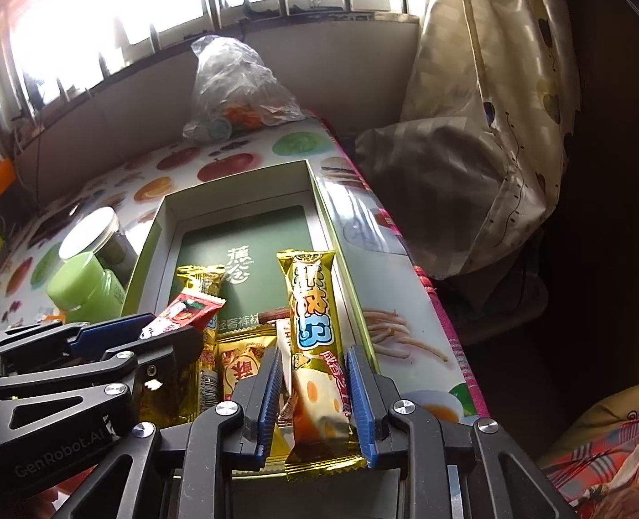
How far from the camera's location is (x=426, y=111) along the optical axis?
524 mm

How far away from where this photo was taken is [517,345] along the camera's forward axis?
1.893 feet

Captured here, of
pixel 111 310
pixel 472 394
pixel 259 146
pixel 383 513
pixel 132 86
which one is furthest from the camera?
pixel 132 86

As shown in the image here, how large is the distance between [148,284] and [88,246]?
0.224 ft

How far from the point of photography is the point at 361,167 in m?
0.580

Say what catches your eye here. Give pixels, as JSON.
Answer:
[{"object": "window", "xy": [129, 30]}]

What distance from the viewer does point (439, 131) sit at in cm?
44.8

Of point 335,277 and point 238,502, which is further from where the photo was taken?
point 335,277

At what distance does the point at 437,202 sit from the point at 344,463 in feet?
1.596

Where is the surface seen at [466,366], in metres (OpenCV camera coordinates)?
(0.088, 0.062, 0.142)

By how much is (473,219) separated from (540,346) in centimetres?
45.9

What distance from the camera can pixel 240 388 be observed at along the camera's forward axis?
0.288 ft

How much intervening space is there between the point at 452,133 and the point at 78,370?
56.4 cm

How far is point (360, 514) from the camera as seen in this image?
0.090 m

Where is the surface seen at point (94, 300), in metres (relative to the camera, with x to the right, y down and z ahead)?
(-0.162, 0.026, 0.153)

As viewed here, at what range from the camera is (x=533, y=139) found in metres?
0.339

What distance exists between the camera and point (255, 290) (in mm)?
194

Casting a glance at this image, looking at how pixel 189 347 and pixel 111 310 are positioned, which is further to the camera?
pixel 111 310
